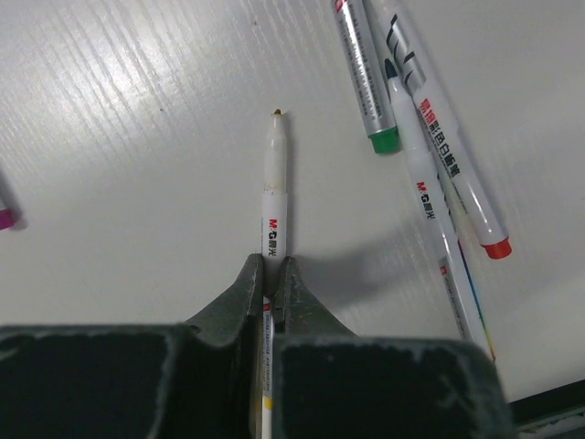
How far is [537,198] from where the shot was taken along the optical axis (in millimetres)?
138

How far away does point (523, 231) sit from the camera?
0.14 m

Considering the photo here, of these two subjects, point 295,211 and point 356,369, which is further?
point 295,211

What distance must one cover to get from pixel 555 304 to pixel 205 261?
149mm

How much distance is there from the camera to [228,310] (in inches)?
3.50

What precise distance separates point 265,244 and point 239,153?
3.7 cm

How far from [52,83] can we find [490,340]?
0.680 ft

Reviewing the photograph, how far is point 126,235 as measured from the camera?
0.15 m

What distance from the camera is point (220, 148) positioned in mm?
138

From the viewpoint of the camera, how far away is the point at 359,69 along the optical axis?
0.13 metres

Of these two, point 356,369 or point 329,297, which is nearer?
point 356,369

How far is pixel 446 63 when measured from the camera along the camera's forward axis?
0.13 metres

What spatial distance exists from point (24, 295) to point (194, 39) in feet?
0.44

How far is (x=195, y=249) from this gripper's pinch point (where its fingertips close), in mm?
42

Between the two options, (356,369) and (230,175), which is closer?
(356,369)

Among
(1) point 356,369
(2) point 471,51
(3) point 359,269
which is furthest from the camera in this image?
(3) point 359,269

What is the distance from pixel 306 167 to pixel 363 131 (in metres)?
0.03

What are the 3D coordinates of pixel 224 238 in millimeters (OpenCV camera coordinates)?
(-28, 7, 148)

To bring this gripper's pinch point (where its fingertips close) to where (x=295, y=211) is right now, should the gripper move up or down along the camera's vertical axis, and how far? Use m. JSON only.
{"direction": "up", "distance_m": 0.023}

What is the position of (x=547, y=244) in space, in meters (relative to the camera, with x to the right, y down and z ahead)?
(0.103, 0.009, 0.142)

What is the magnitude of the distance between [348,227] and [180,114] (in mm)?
78

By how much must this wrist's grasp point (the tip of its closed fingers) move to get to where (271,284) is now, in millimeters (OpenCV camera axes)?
(-7, 0, -41)

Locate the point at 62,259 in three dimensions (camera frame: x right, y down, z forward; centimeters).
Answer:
(-10.0, 1.6, 15.4)

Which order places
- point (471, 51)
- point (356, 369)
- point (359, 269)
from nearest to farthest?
point (356, 369)
point (471, 51)
point (359, 269)

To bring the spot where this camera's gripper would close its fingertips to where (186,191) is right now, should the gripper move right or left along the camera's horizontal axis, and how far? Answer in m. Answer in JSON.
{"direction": "left", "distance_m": 0.044}

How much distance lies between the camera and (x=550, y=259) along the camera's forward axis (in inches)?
5.67

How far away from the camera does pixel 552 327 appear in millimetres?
152
